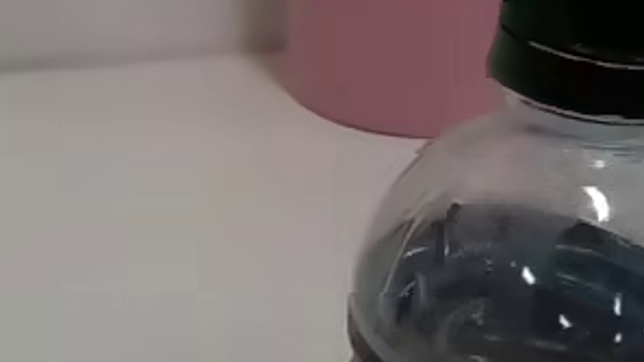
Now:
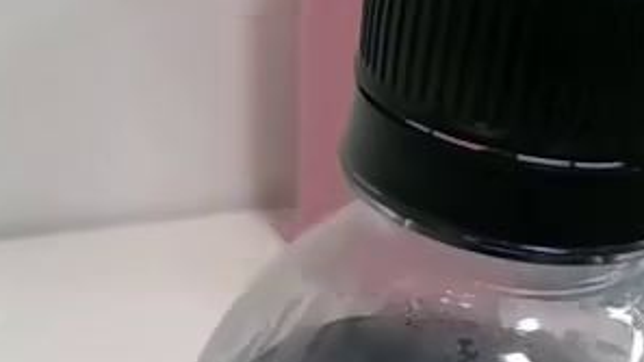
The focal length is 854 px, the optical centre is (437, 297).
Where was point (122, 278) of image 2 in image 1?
[112, 111]
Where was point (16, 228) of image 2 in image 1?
[0, 65]
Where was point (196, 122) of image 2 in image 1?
out of view
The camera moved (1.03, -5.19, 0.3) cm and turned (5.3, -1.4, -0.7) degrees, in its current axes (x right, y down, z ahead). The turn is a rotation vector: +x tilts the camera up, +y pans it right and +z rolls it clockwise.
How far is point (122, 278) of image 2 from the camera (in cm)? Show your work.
Match in image 1: (112, 111)
Lens distortion: small
With the camera's turn undone = (112, 111) rotated by (-5.3, 1.4, 0.7) degrees = (142, 190)
Parallax in y = 190 - 278 = -88 px
Pixels from centre = 190 - 297 = -107 px
Depth = (focal length * move down - pixels from centre * move ahead) / parallax = (854 * (-5.19) - (-107) * 0.3) / (-88) = (-4432.26 - (-32.1)) / (-88) = -4400.16 / (-88) = 50.0 cm
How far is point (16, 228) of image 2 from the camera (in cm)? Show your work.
Match in image 1: (0, 65)
Lens distortion: small
With the camera's turn undone = (0, 65) rotated by (-5.3, 1.4, 0.7) degrees = (37, 145)
Parallax in y = 145 - 228 = -83 px
Pixels from centre = 145 - 297 = -152 px
Depth = (focal length * move down - pixels from centre * move ahead) / parallax = (854 * (-5.19) - (-152) * 0.3) / (-83) = (-4432.26 - (-45.6)) / (-83) = -4386.66 / (-83) = 52.9 cm
